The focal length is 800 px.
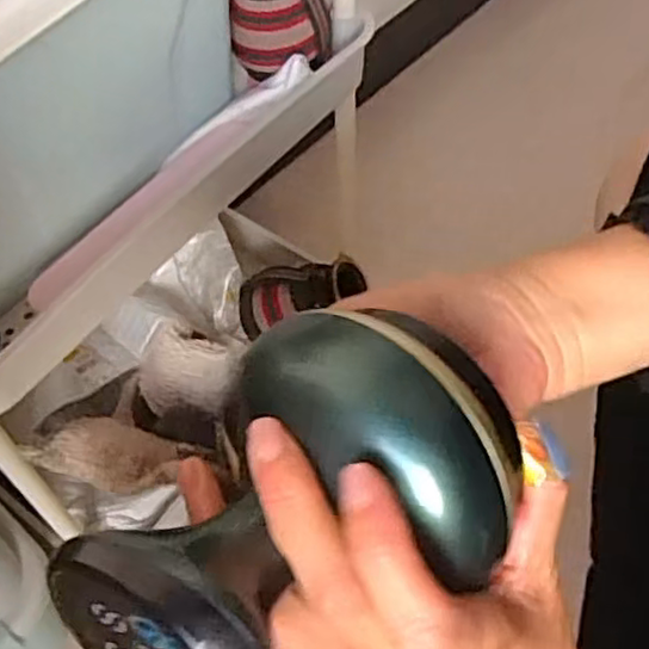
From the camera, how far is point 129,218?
1.557 feet

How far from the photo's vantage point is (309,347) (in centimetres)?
22.7

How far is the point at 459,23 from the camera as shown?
1.118m

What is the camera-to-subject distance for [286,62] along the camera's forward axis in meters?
0.504

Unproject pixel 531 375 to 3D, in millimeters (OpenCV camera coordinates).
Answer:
(74, 19, 295)

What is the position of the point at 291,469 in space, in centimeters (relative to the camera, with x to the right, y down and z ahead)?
(-0.9, 3.7, 20.2)

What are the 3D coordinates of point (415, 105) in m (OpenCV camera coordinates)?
(0.120, -0.294, 1.119)

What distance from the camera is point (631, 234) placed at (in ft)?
1.033

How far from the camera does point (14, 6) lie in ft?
1.146

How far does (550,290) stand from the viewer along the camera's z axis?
304mm

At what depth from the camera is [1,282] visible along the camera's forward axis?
0.439 metres

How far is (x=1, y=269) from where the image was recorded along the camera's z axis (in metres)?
0.438

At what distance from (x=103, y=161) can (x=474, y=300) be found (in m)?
0.266
